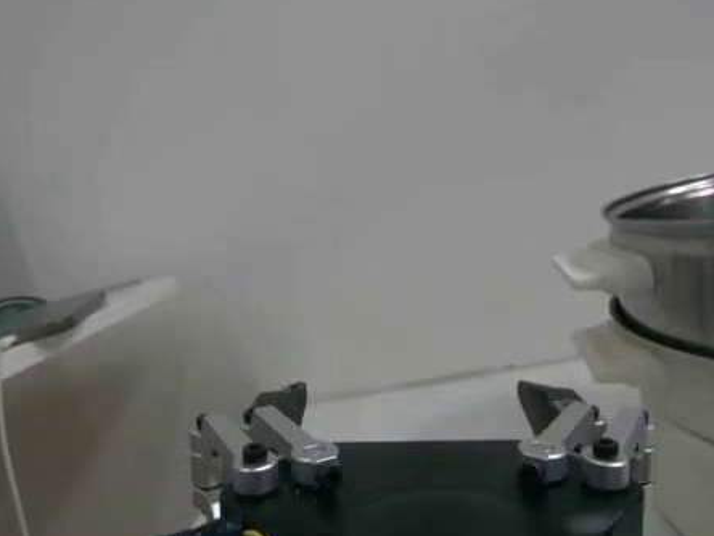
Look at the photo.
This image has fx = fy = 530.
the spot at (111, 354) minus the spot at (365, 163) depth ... 10 centimeters
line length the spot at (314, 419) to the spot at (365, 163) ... 33 centimeters
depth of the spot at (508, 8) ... 60 centimeters
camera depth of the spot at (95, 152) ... 72 centimeters
